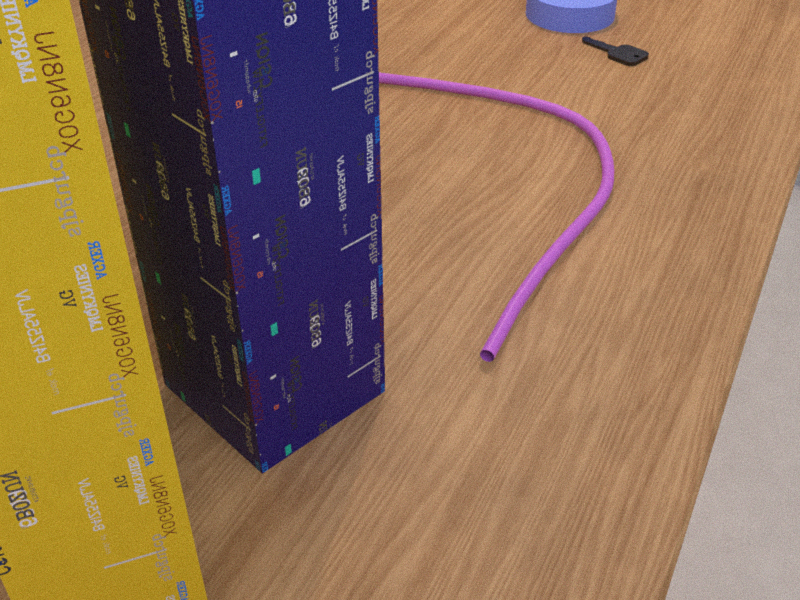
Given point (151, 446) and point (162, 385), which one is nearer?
point (151, 446)

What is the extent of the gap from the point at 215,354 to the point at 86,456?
105mm

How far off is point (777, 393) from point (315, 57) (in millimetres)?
1330

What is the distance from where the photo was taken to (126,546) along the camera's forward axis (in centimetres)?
28.6

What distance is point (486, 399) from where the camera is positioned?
41.3cm

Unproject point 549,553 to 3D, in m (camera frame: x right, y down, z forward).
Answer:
(0.055, 0.093, 0.352)

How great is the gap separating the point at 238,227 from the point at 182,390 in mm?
122

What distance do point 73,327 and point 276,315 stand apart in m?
0.12

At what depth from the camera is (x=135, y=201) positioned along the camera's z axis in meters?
0.35

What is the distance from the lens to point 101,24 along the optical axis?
0.30 meters

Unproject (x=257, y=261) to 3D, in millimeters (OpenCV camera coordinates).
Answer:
(-48, -13, 322)

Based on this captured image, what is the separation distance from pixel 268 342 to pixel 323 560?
82 mm

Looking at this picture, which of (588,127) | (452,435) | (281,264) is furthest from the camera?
(588,127)

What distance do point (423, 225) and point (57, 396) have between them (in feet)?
0.97

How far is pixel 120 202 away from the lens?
0.53 m

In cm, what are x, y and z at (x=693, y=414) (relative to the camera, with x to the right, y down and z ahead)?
(12.4, 4.9, 40.6)

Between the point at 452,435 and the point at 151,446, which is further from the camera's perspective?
the point at 452,435

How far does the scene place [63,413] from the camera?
0.25 metres

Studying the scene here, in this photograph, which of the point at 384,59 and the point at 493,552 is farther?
the point at 384,59

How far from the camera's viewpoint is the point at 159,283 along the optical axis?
37.0 centimetres

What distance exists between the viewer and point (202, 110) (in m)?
0.28

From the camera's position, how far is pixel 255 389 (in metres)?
0.35

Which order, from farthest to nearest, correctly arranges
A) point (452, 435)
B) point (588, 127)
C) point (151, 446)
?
1. point (588, 127)
2. point (452, 435)
3. point (151, 446)
